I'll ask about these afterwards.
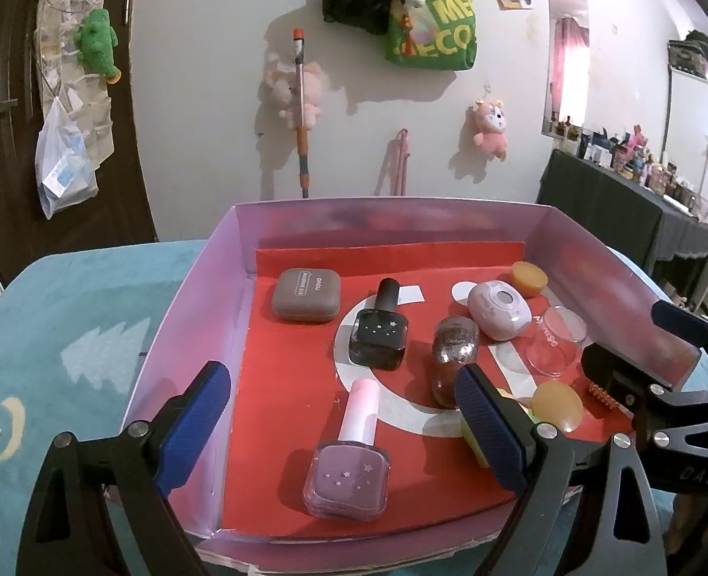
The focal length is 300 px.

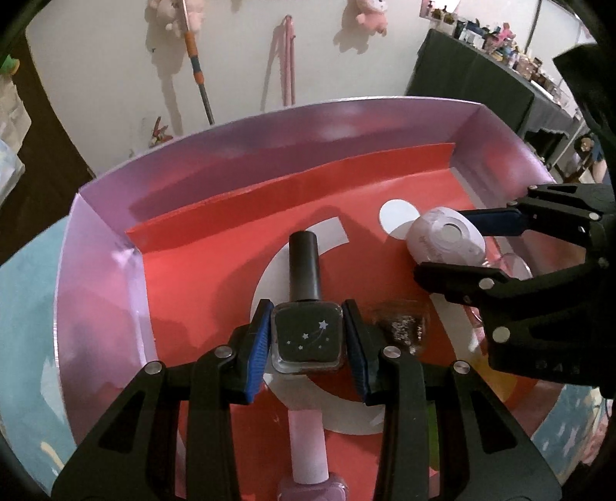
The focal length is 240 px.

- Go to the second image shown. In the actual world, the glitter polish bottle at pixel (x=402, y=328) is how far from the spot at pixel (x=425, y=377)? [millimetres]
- Around 40 millimetres
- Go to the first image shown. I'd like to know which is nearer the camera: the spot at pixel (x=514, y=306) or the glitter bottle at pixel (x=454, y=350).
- The glitter bottle at pixel (x=454, y=350)
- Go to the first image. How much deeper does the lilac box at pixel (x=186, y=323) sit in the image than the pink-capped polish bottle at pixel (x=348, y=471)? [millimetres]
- Around 21 millimetres
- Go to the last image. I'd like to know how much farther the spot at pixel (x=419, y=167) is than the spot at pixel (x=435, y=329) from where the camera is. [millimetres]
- Around 45 millimetres
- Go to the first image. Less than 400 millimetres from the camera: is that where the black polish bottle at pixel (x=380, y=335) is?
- Yes
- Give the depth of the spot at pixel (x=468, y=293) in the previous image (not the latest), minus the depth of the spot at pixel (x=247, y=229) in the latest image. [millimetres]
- 98 millimetres
